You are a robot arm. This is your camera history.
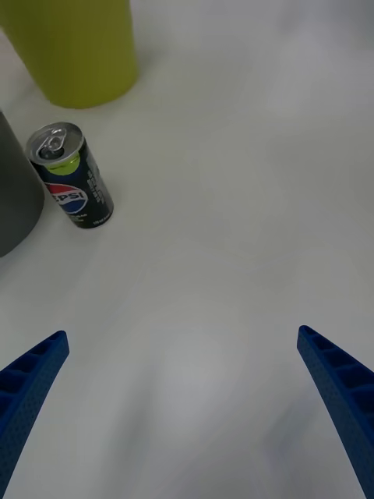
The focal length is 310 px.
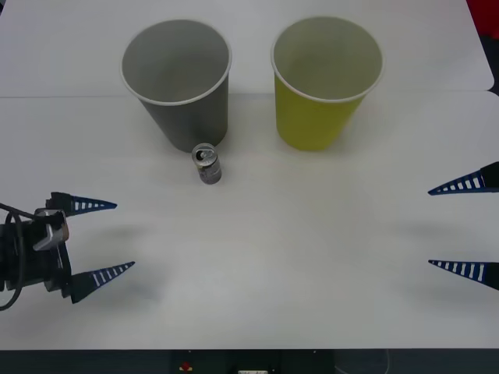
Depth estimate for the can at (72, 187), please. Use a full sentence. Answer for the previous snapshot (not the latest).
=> In camera coordinates, the can at (72, 187) has a depth of 28.5 centimetres.
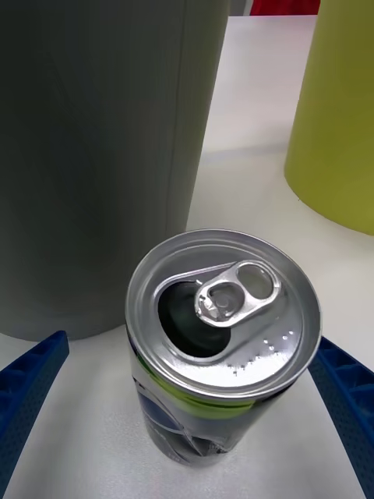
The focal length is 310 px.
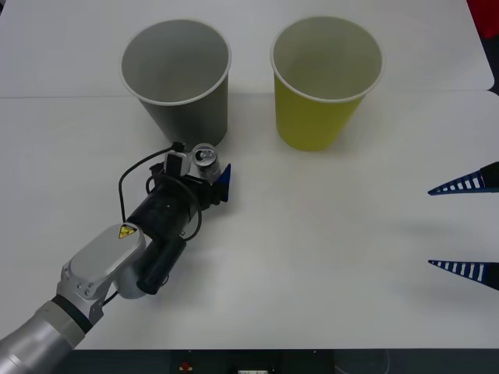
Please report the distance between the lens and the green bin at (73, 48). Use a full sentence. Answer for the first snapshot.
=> Along the camera's viewing axis, the green bin at (73, 48) is 37.4 centimetres out.
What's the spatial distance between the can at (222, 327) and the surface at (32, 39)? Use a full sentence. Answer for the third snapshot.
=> Going straight from the can at (222, 327) to the surface at (32, 39) covers 8.2 centimetres.
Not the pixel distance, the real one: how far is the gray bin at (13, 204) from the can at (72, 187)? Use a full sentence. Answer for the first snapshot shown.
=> The gray bin at (13, 204) and the can at (72, 187) are 7.9 centimetres apart.
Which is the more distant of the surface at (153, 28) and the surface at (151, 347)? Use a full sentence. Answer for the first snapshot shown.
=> Checking the surface at (153, 28) against the surface at (151, 347), the farther from the camera turns out to be the surface at (153, 28).
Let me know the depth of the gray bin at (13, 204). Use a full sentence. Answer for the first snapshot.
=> The gray bin at (13, 204) is at a depth of 31.5 centimetres.
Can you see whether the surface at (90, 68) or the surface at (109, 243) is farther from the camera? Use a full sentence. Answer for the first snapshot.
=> Between the surface at (90, 68) and the surface at (109, 243), the greater distance from the camera belongs to the surface at (90, 68).
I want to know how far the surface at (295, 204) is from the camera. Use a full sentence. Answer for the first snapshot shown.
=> The camera's distance to the surface at (295, 204) comes out to 33.8 centimetres.
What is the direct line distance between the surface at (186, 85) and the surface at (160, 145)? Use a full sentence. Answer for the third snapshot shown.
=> distance from the surface at (186, 85) to the surface at (160, 145) is roughly 2.2 centimetres
